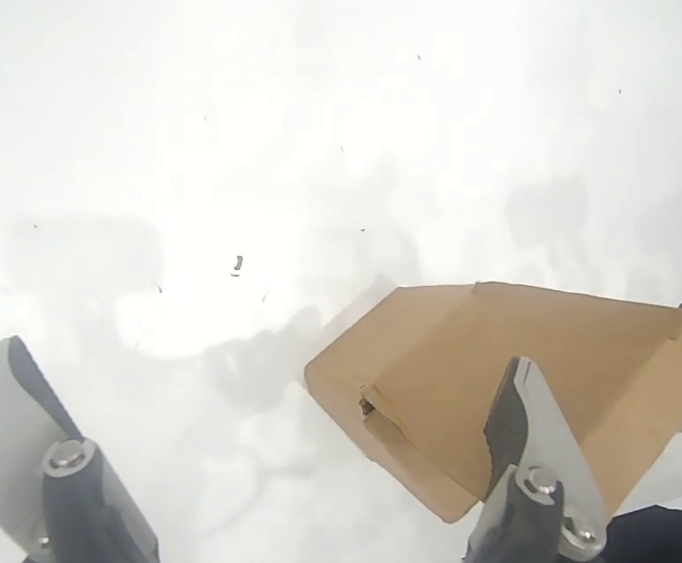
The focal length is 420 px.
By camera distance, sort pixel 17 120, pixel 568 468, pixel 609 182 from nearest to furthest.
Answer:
pixel 568 468, pixel 17 120, pixel 609 182

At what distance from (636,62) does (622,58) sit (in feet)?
0.05

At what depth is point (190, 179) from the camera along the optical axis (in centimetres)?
22.6

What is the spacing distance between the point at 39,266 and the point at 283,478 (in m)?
0.18

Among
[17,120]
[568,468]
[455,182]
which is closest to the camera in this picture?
[568,468]

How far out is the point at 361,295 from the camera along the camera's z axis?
259mm

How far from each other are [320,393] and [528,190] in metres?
0.20

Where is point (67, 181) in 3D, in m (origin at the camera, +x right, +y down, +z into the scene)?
(-0.136, -0.051, 0.204)

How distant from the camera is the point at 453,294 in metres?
0.22

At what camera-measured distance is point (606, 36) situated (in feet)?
1.10

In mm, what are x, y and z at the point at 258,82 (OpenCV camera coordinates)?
(-45, -108, 241)

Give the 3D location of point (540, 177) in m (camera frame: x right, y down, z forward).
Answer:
(0.137, -0.071, 0.310)

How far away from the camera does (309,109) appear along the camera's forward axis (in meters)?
0.25

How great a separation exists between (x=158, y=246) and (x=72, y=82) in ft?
0.29

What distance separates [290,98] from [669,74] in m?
0.32

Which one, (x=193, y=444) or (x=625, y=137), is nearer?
(x=193, y=444)

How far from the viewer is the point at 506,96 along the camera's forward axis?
301mm

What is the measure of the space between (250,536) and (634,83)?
0.43 meters

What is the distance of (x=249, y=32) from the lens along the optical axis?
240 mm

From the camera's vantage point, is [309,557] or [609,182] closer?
[309,557]

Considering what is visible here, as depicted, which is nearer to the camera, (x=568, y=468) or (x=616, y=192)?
(x=568, y=468)

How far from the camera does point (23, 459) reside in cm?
6.8

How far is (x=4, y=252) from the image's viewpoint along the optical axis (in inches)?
7.57
